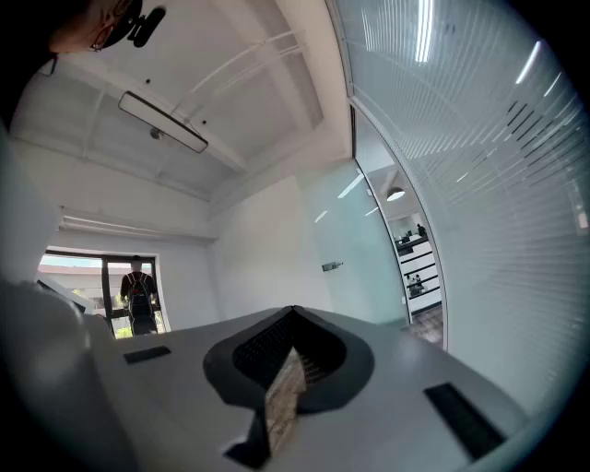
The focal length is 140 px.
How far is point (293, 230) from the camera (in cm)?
201.5
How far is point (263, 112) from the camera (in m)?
1.710
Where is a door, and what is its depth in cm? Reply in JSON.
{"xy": [355, 258], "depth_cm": 157.4}
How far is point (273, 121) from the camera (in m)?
1.939
